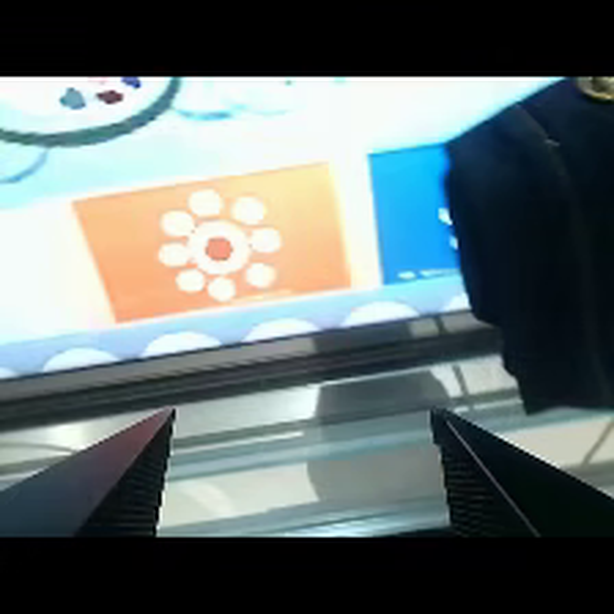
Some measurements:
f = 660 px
Q1. Can you measure the spot at (376, 113) to the spot at (97, 423)?
A: 12.8cm B: 23.6cm
A1. B

Q2. How far into the scene is the spot at (566, 152), counting from the camera?
A: 49.6cm B: 30.6cm
A2. B

Q3. As seen in the photo, which lies farther from the camera: the spot at (37, 316) or the spot at (376, 113)?
A: the spot at (376, 113) B: the spot at (37, 316)
A3. B

Q4. what depth is the spot at (371, 212) at
A: 62.4cm B: 33.4cm
A4. B

Q5. So how far away from us is the spot at (132, 259) in this picture?
A: 69.8cm B: 16.5cm C: 143.5cm D: 34.0cm
A5. D

Q6. Can you tell me whether the spot at (228, 154) or the spot at (97, 423) is closer to the camera?
A: the spot at (228, 154) B: the spot at (97, 423)
A6. A

